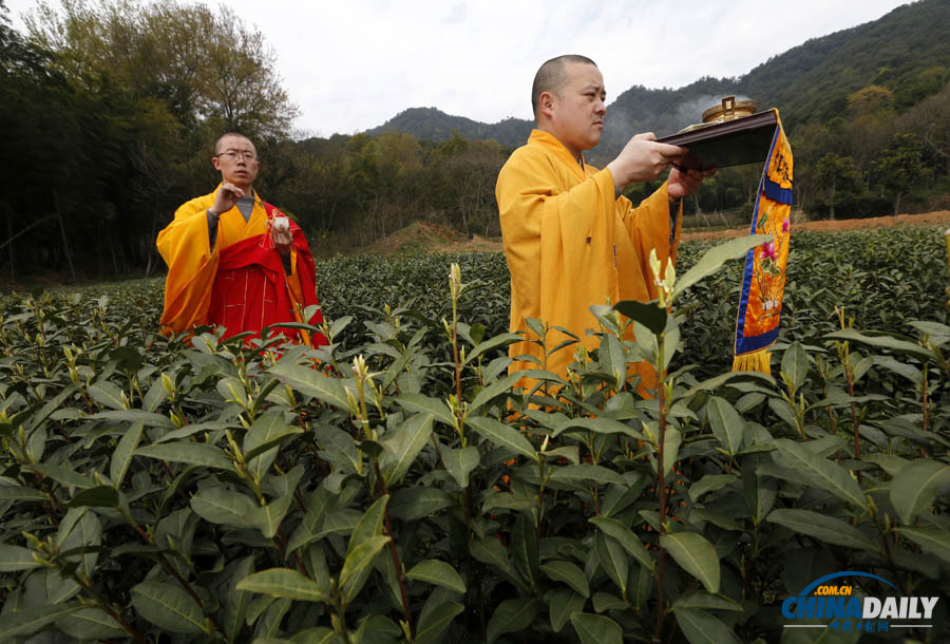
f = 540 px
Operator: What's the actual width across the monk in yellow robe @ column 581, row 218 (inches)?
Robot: 20.4 inches
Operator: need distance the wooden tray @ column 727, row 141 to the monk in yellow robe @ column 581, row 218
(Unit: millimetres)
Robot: 398 millimetres
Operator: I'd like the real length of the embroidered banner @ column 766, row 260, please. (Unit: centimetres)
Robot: 61.0 centimetres
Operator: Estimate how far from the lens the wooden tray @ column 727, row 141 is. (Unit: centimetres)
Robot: 135.3 centimetres
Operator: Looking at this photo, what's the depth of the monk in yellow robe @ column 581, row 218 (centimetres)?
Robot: 144.1 centimetres
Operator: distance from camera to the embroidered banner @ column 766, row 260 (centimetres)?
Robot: 127.2 centimetres
